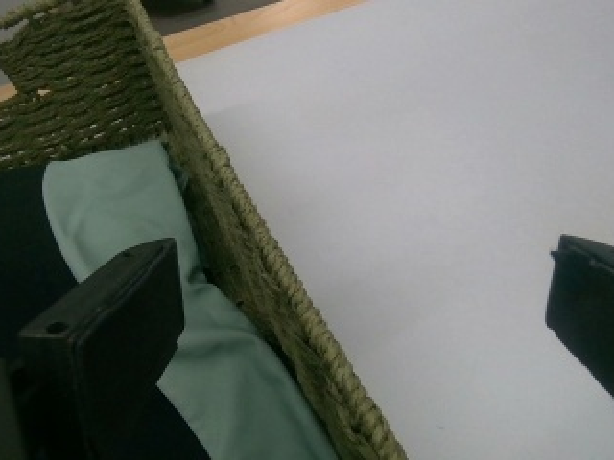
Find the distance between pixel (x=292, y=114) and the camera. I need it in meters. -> Roughly 0.353 meters.
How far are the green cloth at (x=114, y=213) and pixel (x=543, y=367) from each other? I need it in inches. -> Close to 9.5 inches.
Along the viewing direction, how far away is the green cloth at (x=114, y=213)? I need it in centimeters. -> The green cloth at (x=114, y=213) sits about 21.9 centimeters away.
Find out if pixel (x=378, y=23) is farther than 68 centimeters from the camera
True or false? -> False.
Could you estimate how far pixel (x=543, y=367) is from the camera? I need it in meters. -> I'd estimate 0.217 meters.
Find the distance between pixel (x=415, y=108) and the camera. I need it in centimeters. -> 34.5 centimeters, roughly.
